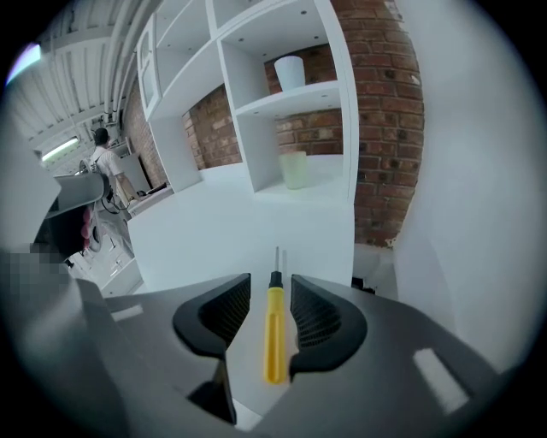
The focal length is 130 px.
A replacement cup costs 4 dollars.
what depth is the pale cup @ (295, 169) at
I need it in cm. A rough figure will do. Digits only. 34
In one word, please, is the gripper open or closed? Open
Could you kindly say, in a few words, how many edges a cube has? Twelve edges
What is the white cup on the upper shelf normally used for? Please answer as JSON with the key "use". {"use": "holding drinks"}
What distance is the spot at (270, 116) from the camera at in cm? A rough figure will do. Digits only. 41
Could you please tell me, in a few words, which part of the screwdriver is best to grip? Its yellow handle
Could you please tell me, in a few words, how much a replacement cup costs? 4 dollars
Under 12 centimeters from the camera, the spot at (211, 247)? No.
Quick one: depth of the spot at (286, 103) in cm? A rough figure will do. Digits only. 26
